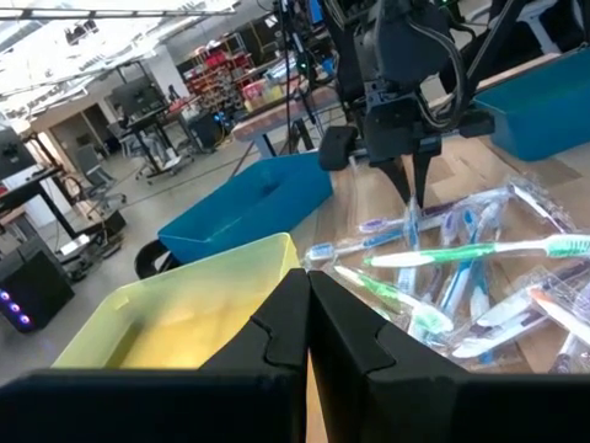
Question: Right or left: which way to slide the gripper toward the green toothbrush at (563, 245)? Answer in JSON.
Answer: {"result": "right"}

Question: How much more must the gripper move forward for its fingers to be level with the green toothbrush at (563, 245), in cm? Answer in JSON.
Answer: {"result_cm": 18.2}

